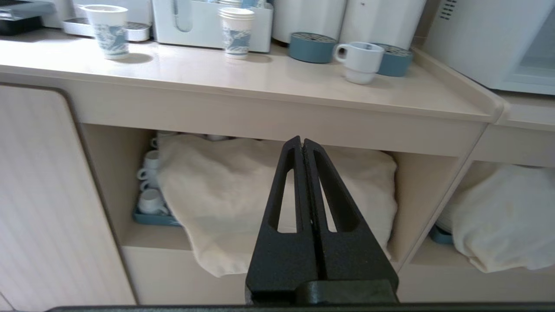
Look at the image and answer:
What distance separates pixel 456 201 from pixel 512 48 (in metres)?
0.438

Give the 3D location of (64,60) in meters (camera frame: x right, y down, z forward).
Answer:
(-0.408, -0.183, 0.538)

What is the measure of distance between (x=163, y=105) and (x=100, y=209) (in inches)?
13.22

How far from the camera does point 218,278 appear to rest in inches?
34.28

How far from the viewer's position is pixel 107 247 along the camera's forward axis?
2.484 feet

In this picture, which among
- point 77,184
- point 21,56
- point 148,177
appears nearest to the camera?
point 21,56

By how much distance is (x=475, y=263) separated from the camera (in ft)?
2.853

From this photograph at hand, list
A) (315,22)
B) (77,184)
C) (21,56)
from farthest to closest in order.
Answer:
1. (315,22)
2. (77,184)
3. (21,56)

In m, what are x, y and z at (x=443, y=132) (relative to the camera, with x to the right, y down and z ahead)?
(0.337, -0.051, 0.583)

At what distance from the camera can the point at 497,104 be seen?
0.545 m

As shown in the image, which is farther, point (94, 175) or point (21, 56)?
point (94, 175)

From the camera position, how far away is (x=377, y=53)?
584 millimetres

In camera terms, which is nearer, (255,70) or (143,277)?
(255,70)

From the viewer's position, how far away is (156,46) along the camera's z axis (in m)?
0.682

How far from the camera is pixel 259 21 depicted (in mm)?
688

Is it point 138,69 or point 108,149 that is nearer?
point 138,69

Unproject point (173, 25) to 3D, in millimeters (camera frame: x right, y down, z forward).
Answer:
(-252, -313, 678)

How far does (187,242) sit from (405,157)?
2.263 ft

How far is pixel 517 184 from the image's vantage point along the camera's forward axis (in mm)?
799

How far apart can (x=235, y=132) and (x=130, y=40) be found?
36.6 centimetres

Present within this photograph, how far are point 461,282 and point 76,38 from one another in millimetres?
1282

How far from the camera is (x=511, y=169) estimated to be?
0.774 m

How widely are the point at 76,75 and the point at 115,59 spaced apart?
9.5 cm
